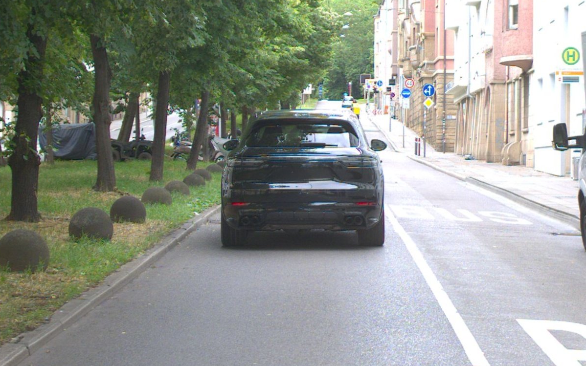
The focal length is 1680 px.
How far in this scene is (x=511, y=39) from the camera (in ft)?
216

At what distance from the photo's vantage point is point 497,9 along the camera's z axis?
6920 cm

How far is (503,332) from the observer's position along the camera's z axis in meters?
12.9

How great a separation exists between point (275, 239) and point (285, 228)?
0.74 metres

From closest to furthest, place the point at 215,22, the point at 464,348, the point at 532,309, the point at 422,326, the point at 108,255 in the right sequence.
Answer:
the point at 464,348
the point at 422,326
the point at 532,309
the point at 108,255
the point at 215,22

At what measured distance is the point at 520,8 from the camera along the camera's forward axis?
59652 millimetres

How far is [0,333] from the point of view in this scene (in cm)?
1139

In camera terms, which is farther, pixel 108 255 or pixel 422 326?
pixel 108 255

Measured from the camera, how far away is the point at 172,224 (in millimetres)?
23120

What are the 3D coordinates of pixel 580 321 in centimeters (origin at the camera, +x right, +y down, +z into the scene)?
(237, 113, 1376)

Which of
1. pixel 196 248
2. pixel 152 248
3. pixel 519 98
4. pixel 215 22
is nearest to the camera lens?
pixel 152 248

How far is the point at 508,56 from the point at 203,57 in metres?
31.6

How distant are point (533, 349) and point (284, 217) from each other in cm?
763

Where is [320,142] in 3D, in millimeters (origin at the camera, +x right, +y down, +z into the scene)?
(316, -458, 19327)

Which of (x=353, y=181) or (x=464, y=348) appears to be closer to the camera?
(x=464, y=348)

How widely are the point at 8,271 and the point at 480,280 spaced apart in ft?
15.9

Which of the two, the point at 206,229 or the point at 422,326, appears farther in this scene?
the point at 206,229

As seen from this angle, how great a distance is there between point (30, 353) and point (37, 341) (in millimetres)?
533

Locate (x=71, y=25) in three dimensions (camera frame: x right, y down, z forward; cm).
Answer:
(-266, -187, 2016)

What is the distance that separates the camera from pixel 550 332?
42.3 feet

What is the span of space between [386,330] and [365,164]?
6.40m

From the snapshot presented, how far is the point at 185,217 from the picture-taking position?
79.4ft

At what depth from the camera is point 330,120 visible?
19521 millimetres
